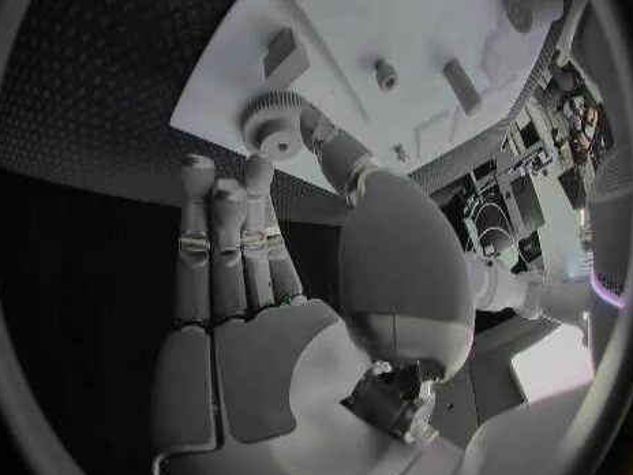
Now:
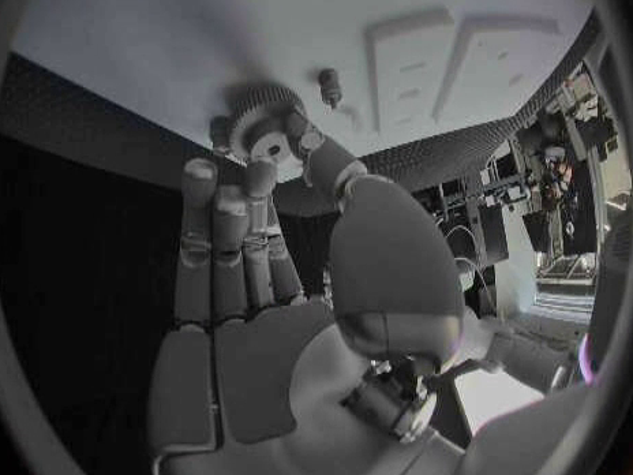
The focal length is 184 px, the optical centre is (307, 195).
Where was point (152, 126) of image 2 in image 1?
[300, 181]
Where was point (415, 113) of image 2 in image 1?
[439, 144]
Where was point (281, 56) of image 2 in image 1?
[381, 144]
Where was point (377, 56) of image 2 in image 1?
[420, 134]
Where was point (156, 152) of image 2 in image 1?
[291, 196]
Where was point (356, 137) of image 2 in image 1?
[407, 163]
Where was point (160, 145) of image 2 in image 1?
[297, 191]
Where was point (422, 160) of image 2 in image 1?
[448, 162]
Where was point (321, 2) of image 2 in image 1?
[401, 125]
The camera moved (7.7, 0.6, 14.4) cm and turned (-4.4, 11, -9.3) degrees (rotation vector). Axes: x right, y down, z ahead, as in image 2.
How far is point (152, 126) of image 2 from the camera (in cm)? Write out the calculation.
In image 1: (300, 181)
Lens distortion: too large to triangulate
Estimated depth ≈ 12.1 cm
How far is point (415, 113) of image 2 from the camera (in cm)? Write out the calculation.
In image 1: (439, 144)
Lens distortion: too large to triangulate
Estimated depth ≈ 15.7 cm
